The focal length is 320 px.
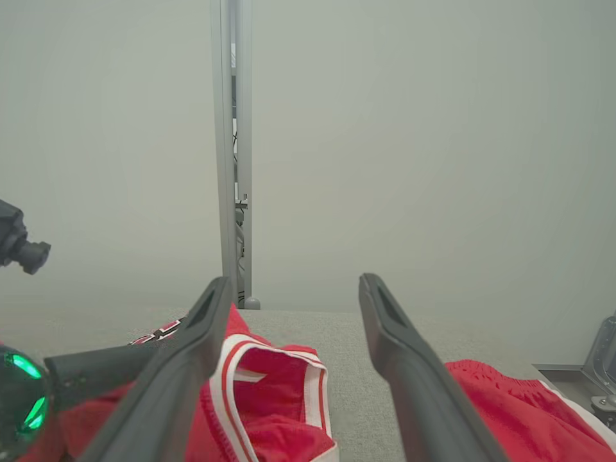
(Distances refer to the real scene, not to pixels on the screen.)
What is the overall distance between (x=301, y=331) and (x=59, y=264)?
2.203ft

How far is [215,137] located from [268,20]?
0.795ft

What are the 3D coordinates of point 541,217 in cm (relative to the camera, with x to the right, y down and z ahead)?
(53.2, -3.1, 74.6)

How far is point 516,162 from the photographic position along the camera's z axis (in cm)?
71.1

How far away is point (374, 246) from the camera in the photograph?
2.480ft

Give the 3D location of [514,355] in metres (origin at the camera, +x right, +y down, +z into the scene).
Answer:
(0.280, 0.170, 0.427)

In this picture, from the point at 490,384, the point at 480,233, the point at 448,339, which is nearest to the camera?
the point at 490,384

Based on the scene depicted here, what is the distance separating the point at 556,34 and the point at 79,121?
97.3 cm

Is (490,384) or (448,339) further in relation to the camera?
(448,339)

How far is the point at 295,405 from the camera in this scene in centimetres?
26.3

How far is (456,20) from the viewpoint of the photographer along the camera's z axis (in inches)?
24.90

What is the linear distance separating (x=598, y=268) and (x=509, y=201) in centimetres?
31.1

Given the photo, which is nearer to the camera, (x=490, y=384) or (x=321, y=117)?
(x=490, y=384)

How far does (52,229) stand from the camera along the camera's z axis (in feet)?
2.315

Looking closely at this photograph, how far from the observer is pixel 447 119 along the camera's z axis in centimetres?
68.3

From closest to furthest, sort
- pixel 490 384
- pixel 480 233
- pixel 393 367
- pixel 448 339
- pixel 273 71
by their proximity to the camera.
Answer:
1. pixel 393 367
2. pixel 490 384
3. pixel 448 339
4. pixel 273 71
5. pixel 480 233

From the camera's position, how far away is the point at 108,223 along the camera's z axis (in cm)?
70.9

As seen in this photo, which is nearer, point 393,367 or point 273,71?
point 393,367

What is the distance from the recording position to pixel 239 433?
0.171 meters

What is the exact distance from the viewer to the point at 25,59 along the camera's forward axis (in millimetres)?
613

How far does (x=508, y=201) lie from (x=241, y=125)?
611 mm

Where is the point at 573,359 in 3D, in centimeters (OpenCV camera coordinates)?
(73.0, 35.2, 86.2)

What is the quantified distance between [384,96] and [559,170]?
421mm
